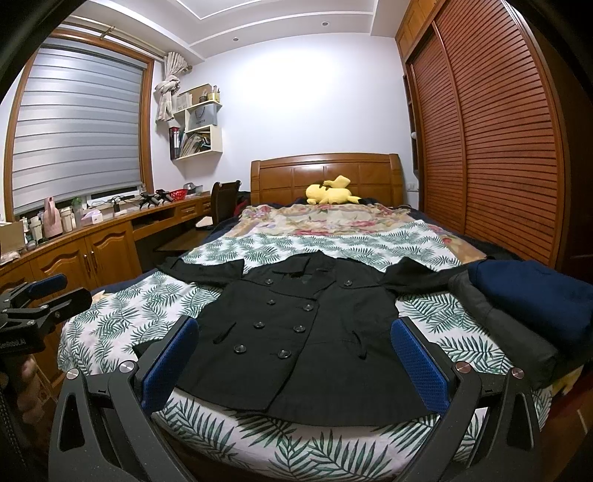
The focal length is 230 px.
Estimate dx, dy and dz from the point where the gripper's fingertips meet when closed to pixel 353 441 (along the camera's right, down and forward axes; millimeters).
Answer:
(60, 178, 61)

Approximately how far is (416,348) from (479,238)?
1.127 metres

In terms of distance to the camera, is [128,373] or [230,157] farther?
[230,157]

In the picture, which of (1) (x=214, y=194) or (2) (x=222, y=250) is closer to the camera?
(2) (x=222, y=250)

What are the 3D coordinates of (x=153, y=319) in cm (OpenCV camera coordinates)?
(-37.8, 17.5, 49.4)

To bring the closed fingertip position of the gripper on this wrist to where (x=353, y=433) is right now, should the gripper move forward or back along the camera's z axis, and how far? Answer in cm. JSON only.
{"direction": "forward", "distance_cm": 7.2}

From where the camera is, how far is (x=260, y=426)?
21.3 cm

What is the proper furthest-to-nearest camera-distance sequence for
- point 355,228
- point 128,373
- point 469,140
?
1. point 355,228
2. point 469,140
3. point 128,373

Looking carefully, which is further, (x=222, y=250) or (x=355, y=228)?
(x=355, y=228)

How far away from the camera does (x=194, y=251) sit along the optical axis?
3.652ft

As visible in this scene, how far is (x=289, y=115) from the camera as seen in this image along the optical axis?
195.6 centimetres

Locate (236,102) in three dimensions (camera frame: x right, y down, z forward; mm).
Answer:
(-644, -1536, 1948)

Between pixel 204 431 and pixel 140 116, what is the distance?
7.619 ft

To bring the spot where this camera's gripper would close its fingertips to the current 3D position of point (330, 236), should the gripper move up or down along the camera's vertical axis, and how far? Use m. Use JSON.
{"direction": "up", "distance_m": 0.121}

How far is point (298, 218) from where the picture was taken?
5.535 ft

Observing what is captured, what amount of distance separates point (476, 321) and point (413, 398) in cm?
28.1

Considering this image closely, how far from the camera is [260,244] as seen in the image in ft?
3.763

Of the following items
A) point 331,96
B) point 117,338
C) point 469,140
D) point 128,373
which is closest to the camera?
point 128,373

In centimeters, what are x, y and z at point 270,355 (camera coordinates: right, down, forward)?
(-5.2, 18.5, 38.2)

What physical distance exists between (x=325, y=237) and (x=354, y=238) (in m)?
0.153

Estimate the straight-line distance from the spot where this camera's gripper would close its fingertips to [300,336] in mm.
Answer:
338

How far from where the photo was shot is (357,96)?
5.912ft

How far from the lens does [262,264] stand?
0.861 m

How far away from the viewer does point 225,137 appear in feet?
6.846

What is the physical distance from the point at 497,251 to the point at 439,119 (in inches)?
40.46

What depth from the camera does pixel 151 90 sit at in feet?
4.660

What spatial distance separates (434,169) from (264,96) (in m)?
1.719
